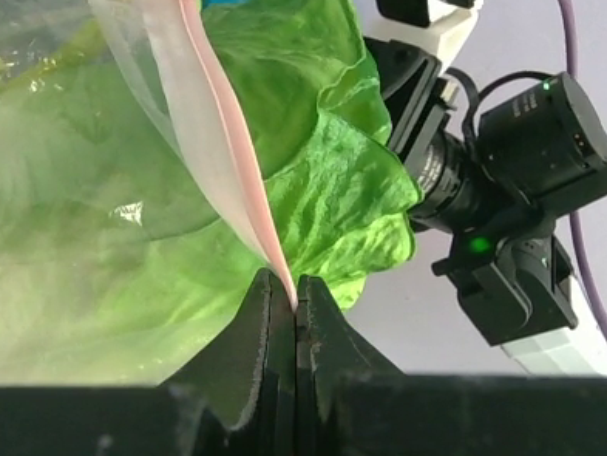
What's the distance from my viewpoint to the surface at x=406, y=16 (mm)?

about 311 mm

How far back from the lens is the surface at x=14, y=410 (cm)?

about 3.3 cm

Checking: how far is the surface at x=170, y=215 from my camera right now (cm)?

about 14.3 cm

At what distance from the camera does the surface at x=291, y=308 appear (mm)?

about 115 mm

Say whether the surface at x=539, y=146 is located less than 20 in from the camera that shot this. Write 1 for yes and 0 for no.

1

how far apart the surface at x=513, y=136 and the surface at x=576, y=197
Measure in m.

about 0.051 m

